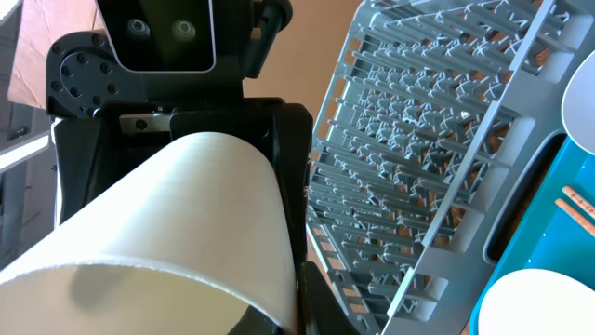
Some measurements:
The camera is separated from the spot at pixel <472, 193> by 317 mm.
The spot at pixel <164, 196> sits 72 mm from the camera.
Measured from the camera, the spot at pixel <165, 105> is 158 mm away.
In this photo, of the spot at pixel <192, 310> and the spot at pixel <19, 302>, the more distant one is the spot at pixel <192, 310>.
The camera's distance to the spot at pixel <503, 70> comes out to 377 mm.
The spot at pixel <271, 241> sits 77 mm from the camera.
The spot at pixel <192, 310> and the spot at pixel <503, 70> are 439 mm apart.
